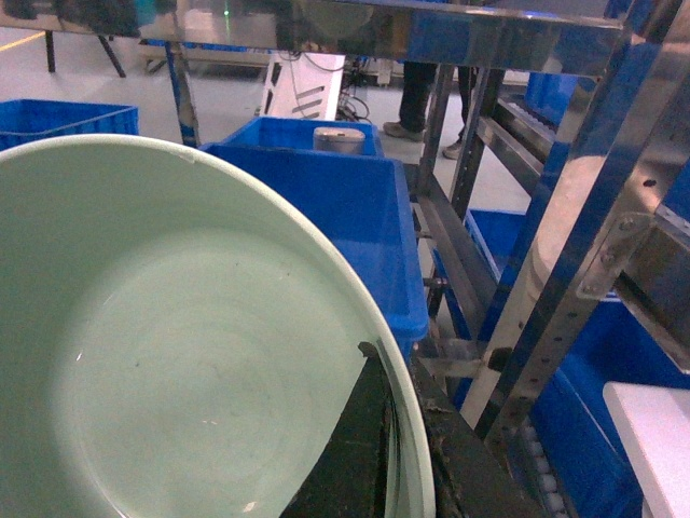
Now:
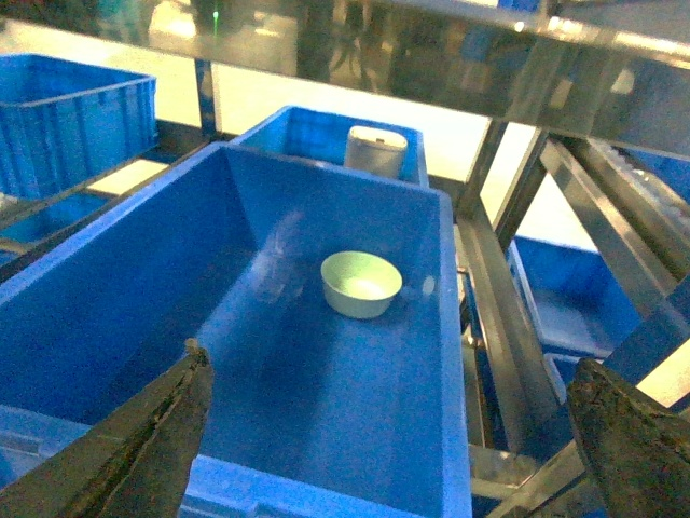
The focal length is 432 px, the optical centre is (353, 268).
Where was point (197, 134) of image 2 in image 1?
hidden
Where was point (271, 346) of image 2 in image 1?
hidden
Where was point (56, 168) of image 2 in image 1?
hidden
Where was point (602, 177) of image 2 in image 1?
[524, 137]
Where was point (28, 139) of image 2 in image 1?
hidden
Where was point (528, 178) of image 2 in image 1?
[471, 154]
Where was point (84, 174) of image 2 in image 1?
hidden
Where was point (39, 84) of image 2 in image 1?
[31, 125]
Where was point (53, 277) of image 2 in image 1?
hidden
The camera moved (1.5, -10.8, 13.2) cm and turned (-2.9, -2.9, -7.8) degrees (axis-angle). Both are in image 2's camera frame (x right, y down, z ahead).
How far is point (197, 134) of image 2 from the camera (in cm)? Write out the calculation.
In image 1: hidden, so can't triangulate
Depth by eye ≈ 105.3 cm
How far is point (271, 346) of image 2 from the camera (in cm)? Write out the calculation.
In image 1: hidden, so can't triangulate
Depth by eye ≈ 54.6 cm
